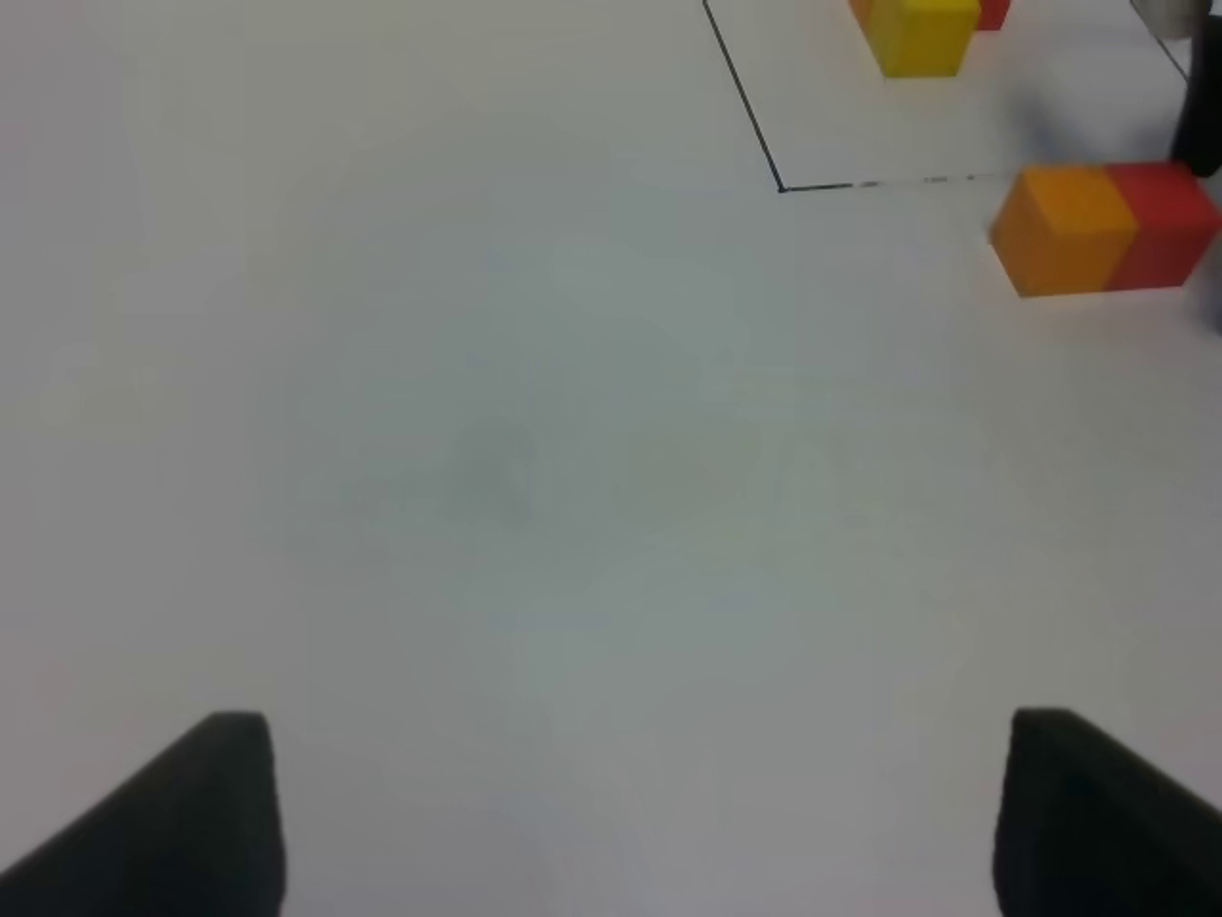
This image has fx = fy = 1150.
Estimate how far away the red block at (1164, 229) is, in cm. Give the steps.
Physical size ≈ 5.2 cm
Edge pixels: (1164, 163), (1164, 285)
Size in the image = 285 - 163 = 122 px
Depth = focal length * physical size / size in the image = 1150 * 5.2 / 122 = 49.0 cm
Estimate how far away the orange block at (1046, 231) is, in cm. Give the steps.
Physical size ≈ 6.2 cm
Edge pixels: (991, 231), (1137, 231)
Size in the image = 1137 - 991 = 146 px
Depth = focal length * physical size / size in the image = 1150 * 6.2 / 146 = 48.8 cm
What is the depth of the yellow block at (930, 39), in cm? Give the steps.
Physical size ≈ 5.1 cm
Edge pixels: (869, 39), (969, 39)
Size in the image = 969 - 869 = 100 px
Depth = focal length * physical size / size in the image = 1150 * 5.1 / 100 = 58.6 cm
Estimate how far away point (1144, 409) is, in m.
0.475
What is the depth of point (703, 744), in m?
0.369
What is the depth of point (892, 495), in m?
0.437
